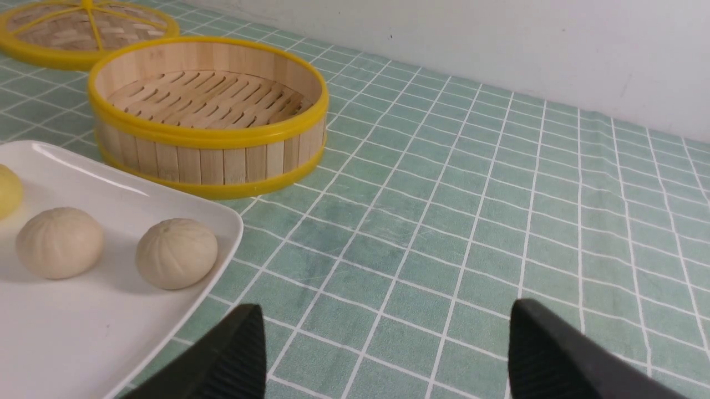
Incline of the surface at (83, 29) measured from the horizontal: 13 deg
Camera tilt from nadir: 55 deg
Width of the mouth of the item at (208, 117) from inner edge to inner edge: 210 mm
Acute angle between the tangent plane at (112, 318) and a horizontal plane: 2 deg
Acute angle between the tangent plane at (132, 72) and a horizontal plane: 84 deg
